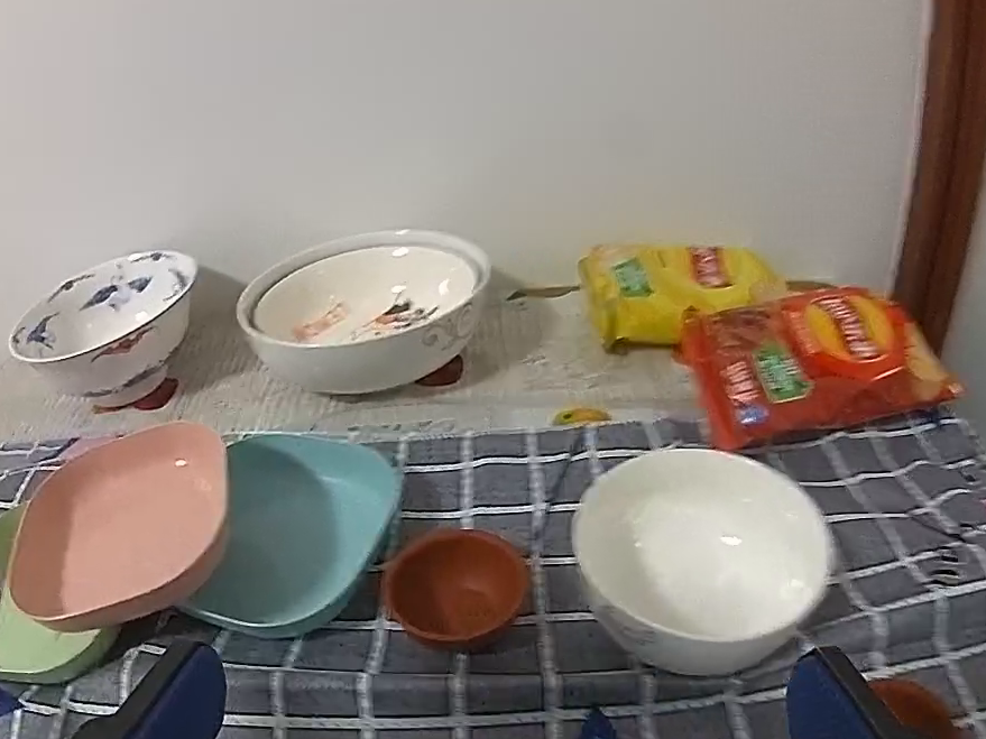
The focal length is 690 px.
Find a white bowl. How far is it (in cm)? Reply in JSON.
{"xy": [120, 351], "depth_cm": 46.6}
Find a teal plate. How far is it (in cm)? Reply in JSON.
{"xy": [313, 507], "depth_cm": 41.7}
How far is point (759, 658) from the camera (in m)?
0.291
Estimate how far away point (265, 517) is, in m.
0.412
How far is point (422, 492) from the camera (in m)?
0.425
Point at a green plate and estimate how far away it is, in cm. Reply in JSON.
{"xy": [20, 649], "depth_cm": 33.1}
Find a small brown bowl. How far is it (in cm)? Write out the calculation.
Position in the image: (457, 589)
Edges: (408, 633), (502, 539)
Size in the image = sqrt((502 - 408)^2 + (633 - 539)^2) = 133 px
Real size ≈ 6.9 cm
Distance from the camera = focal length * real size / size in the image = 690 * 6.9 / 133 = 35.8 cm
